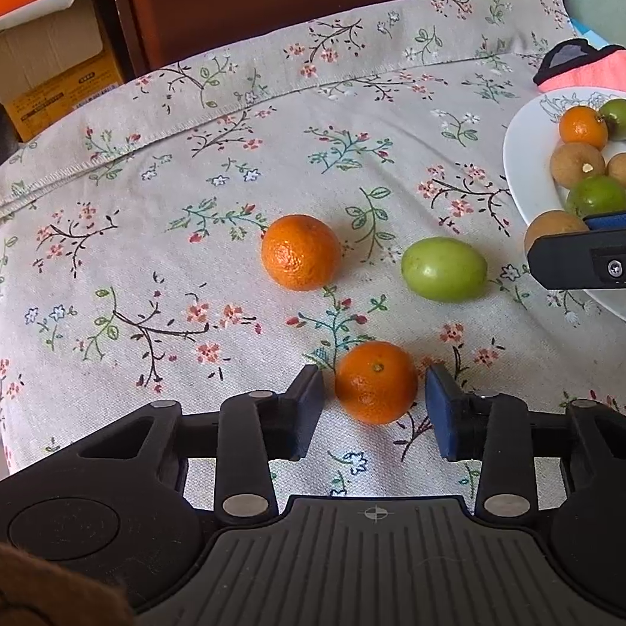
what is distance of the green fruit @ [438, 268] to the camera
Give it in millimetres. It's roughly 179 mm from the lens.
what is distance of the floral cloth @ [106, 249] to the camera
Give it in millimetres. It's roughly 199 mm from the lens.
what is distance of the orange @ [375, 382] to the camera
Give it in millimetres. It's roughly 147 mm from the lens.
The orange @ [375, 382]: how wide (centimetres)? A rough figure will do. roughly 3 cm
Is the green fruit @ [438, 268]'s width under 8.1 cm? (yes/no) yes
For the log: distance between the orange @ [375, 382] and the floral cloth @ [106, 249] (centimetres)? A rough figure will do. Straight line: 16 cm.
